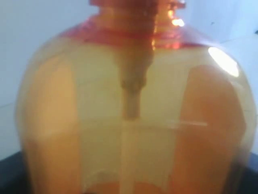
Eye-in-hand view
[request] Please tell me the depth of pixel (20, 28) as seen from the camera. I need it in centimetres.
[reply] Roughly 41.9 centimetres.
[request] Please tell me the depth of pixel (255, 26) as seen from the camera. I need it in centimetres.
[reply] 126.6 centimetres, roughly.
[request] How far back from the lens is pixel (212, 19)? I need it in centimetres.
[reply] 90.4 centimetres from the camera.
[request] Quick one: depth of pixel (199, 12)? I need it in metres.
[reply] Approximately 0.819 metres.
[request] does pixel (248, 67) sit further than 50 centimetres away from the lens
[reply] yes
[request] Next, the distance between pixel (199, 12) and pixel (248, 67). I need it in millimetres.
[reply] About 294 millimetres.
